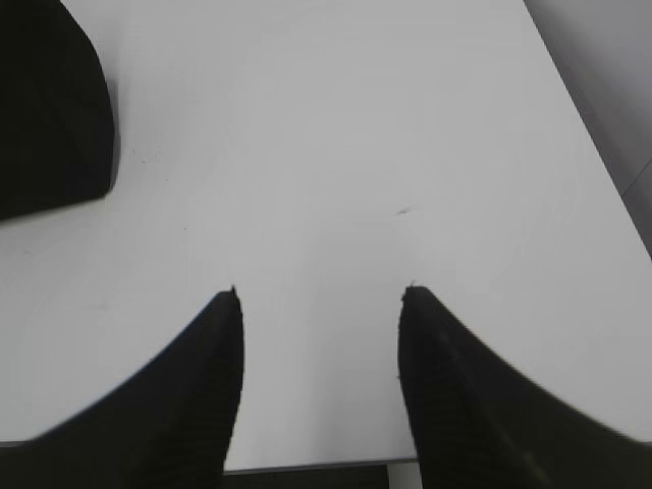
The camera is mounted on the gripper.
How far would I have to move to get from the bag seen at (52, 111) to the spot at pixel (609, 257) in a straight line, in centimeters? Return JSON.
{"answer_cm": 39.3}
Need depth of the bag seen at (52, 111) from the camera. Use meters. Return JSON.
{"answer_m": 0.333}
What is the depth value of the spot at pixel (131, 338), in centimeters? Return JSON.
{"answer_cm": 33.7}
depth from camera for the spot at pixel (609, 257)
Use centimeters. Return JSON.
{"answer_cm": 35.4}
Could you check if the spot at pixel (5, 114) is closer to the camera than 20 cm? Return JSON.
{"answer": false}
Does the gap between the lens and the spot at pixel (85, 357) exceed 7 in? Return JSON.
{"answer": true}
